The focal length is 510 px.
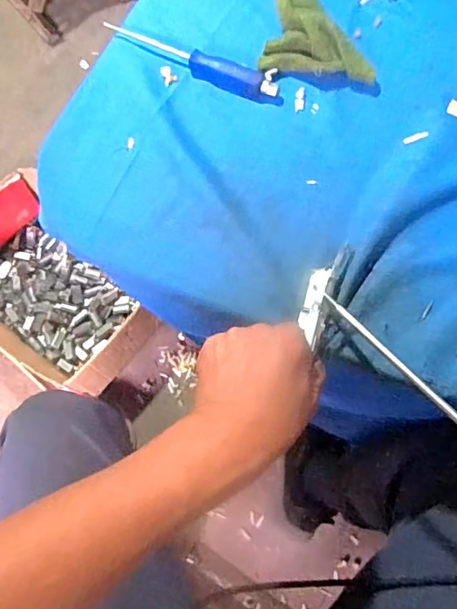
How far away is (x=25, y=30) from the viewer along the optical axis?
53.18 inches

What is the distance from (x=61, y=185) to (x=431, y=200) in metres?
0.323

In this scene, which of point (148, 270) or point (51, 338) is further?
point (51, 338)

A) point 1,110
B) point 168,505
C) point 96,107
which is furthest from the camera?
point 1,110

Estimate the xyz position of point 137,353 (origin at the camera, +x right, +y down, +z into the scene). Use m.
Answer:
(-0.180, 0.094, 1.031)

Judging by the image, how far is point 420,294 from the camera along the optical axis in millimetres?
412

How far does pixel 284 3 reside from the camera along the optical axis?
482mm

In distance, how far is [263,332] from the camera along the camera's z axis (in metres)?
0.357

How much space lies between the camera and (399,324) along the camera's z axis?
0.404 m

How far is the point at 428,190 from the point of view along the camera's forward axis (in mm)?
438

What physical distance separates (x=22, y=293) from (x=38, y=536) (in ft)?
2.842

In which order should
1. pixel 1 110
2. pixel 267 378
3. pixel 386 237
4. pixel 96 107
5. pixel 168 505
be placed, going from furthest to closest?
pixel 1 110
pixel 96 107
pixel 386 237
pixel 267 378
pixel 168 505

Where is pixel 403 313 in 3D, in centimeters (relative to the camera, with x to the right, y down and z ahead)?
(13.8, 0.6, 40.7)

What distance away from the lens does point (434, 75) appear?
1.583 ft

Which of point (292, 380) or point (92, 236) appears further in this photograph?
point (92, 236)

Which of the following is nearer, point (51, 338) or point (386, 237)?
point (386, 237)

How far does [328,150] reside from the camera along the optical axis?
45.8cm

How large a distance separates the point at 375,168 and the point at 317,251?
0.098 metres

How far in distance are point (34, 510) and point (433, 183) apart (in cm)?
38.8

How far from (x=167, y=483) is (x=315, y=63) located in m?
0.389

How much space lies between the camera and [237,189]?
1.451ft

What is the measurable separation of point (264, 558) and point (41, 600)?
0.740 m

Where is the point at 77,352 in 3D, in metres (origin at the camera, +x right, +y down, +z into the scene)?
(-0.299, 0.093, 1.033)
